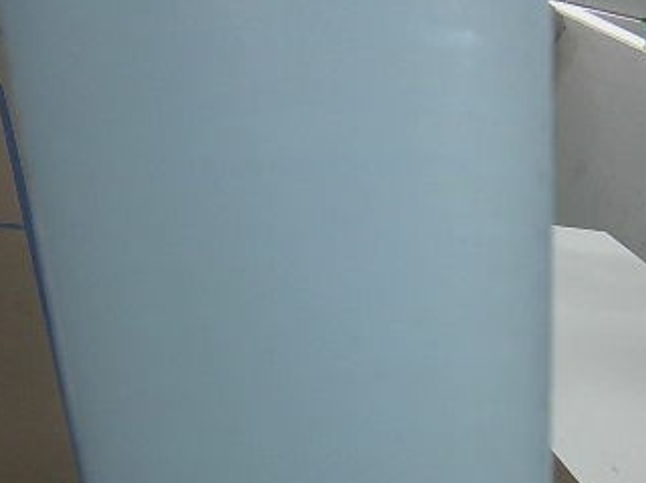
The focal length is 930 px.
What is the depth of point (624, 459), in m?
1.028
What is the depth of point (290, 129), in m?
0.139
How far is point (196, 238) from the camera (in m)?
0.141
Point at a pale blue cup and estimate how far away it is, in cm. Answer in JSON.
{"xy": [276, 29], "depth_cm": 13.7}
